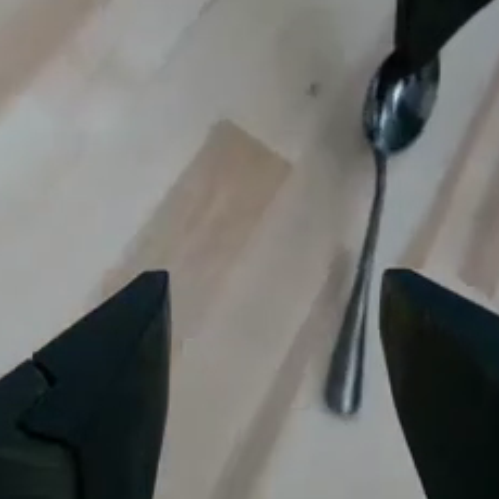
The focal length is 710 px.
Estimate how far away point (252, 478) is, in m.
0.309
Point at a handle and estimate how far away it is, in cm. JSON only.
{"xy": [348, 354], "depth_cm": 34.5}
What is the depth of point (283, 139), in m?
0.383
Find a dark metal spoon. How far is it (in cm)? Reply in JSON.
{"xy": [402, 94], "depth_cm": 38.3}
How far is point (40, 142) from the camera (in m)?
0.341
